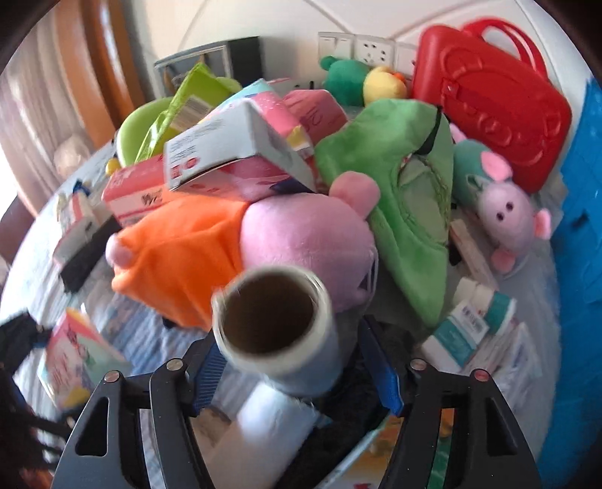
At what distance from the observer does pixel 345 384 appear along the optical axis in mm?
127

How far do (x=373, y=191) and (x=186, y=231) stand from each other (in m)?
0.108

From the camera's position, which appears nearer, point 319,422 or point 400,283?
point 319,422

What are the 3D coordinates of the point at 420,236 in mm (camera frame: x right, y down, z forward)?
(99, -16, 168)

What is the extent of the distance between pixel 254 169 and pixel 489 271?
0.232 meters

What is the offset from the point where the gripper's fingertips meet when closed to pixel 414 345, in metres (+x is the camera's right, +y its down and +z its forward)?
(0.082, 0.025, 0.011)

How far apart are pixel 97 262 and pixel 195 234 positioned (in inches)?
8.41

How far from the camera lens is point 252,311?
0.092 meters

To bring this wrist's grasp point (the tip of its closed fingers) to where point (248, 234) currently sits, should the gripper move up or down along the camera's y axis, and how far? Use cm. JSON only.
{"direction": "up", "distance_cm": 4.8}

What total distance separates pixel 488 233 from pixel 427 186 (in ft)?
0.344

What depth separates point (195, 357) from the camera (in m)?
0.079

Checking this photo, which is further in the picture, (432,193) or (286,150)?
(432,193)

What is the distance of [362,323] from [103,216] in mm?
379

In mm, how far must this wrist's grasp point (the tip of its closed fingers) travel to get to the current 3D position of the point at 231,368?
76

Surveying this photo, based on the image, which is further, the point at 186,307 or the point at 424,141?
the point at 424,141

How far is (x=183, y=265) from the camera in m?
0.115

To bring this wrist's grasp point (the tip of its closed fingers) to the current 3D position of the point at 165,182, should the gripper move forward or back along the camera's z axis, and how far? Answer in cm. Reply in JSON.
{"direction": "forward", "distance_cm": 3.6}

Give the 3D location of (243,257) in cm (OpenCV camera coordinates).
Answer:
(-2.8, 0.0, 12.0)

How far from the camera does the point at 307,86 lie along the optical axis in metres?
0.376

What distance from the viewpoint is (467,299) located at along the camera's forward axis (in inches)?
5.48

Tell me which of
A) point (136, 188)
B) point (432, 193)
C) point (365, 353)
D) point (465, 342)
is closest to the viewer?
point (365, 353)

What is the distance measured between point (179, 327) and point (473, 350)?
0.232 metres

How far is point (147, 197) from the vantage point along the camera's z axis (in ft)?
0.560

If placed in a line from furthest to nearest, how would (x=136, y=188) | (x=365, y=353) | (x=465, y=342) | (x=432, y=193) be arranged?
(x=432, y=193), (x=136, y=188), (x=465, y=342), (x=365, y=353)

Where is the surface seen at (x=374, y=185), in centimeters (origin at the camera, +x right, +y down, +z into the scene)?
(4.7, -4.3, 12.9)

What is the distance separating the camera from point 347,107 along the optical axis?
14.14 inches

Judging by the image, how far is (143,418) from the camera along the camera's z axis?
128 mm
